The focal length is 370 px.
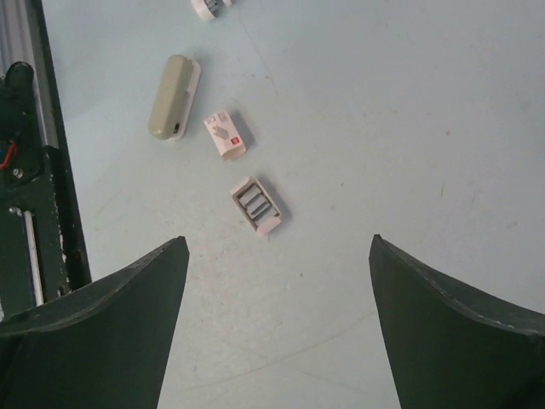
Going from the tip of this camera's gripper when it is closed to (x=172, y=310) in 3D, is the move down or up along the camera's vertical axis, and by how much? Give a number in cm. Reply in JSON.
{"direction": "down", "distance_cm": 2.0}

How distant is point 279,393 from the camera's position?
368 mm

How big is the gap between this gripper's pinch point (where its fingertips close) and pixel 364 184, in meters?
0.250

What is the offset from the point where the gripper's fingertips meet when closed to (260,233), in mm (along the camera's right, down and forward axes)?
(-15, 15, 252)

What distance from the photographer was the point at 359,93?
399 millimetres

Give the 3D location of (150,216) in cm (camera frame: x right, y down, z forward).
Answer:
(-15.2, 1.6, 46.2)

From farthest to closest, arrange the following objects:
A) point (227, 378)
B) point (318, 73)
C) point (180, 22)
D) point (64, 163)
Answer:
point (64, 163), point (180, 22), point (318, 73), point (227, 378)

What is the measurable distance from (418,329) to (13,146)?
63.3cm

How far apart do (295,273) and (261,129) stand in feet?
0.558

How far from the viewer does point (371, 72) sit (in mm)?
399

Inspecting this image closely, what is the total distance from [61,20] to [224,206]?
1.459ft

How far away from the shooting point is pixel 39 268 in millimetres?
506

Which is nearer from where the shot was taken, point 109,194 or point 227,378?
point 227,378

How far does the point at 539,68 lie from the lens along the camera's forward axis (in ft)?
1.117

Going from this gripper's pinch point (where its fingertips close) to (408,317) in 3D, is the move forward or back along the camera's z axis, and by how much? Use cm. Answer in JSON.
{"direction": "back", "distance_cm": 4.5}

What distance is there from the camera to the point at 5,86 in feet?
1.926

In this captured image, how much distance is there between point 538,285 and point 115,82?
1.839 ft

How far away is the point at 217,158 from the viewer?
1.460 feet

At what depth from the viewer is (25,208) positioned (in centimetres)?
53.4

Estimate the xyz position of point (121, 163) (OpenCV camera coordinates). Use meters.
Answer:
(-0.202, -0.055, 0.495)

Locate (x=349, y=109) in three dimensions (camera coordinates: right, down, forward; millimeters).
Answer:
(84, -104, 400)

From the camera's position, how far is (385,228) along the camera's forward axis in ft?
1.192

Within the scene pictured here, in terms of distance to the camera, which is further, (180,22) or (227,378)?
(180,22)

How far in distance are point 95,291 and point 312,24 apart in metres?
0.427

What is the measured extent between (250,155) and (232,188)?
1.75 inches

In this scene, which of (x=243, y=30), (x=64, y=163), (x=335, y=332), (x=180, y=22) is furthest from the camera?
(x=64, y=163)

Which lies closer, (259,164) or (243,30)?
(259,164)
